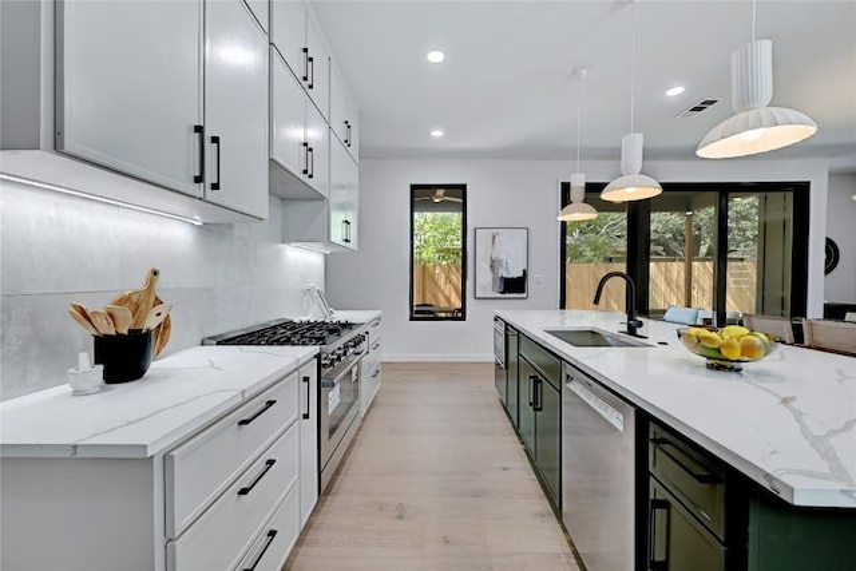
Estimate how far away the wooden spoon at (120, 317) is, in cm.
119.6
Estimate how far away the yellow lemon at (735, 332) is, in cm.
132.7
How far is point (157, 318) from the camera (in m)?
1.309
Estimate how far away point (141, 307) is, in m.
1.349
